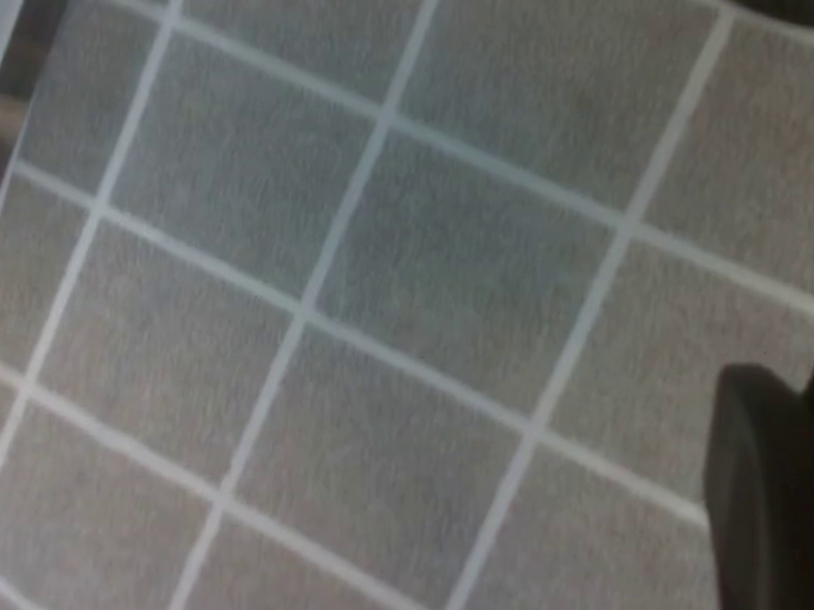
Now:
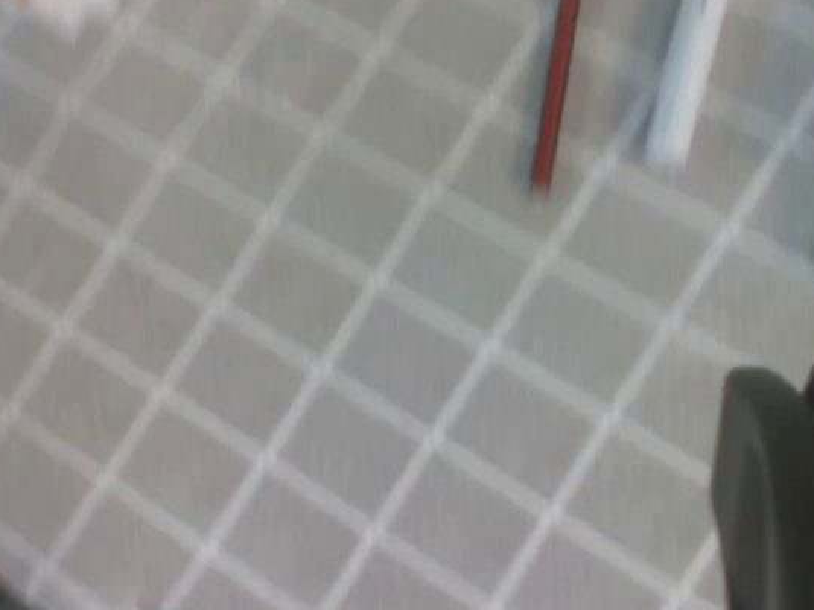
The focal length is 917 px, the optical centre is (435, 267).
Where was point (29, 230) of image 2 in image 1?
out of view
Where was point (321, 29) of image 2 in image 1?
out of view
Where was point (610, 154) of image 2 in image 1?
out of view
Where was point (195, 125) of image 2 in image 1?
out of view
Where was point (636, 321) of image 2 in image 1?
out of view
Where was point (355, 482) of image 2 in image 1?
out of view
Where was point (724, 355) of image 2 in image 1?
out of view
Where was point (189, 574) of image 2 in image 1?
out of view
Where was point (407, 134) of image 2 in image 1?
out of view
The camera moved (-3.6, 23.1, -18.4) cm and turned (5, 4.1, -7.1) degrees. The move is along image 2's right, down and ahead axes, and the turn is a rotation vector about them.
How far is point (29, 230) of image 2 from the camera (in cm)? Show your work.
Same point in image 1: out of view, so can't triangulate
Estimated depth ~ 36.6 cm
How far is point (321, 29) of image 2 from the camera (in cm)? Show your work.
Same point in image 1: out of view, so can't triangulate
Estimated depth ~ 35.4 cm
